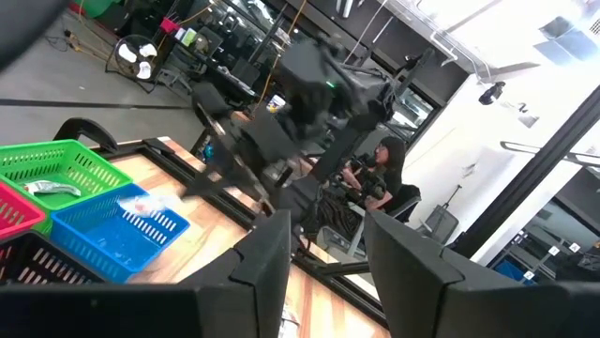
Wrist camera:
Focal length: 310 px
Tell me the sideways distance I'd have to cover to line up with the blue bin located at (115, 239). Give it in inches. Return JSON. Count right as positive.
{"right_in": -10.8}
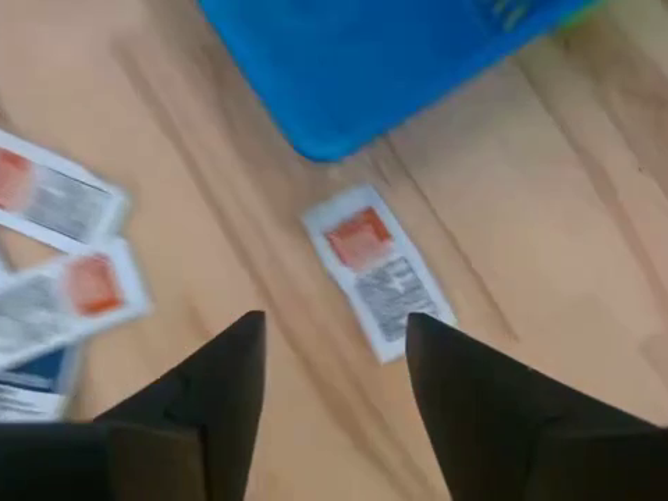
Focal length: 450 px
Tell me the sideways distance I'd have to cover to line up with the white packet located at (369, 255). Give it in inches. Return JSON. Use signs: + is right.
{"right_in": 0.7}
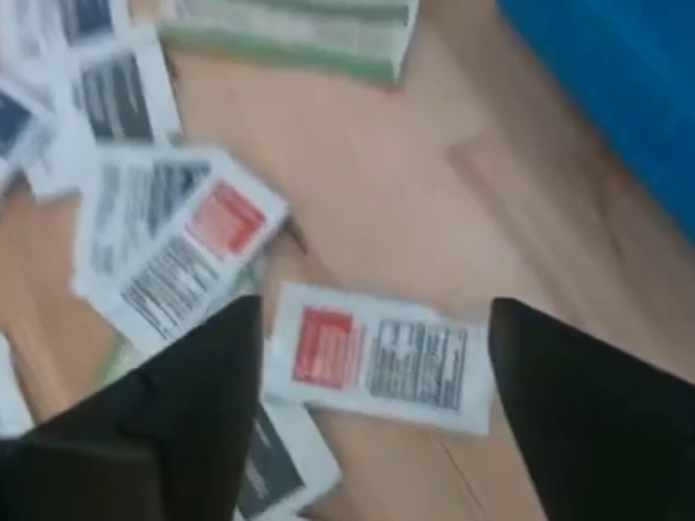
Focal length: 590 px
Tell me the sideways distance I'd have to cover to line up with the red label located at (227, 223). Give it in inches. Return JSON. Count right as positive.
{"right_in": -1.6}
